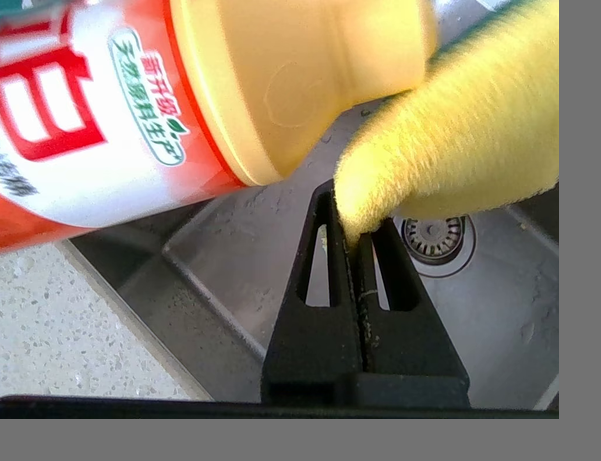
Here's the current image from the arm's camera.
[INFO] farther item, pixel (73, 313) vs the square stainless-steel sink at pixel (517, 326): square stainless-steel sink at pixel (517, 326)
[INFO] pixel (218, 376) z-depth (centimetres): 42
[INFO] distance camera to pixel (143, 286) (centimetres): 45
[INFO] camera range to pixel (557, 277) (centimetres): 48
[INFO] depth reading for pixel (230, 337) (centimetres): 44
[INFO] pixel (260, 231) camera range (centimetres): 50
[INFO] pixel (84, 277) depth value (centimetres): 27
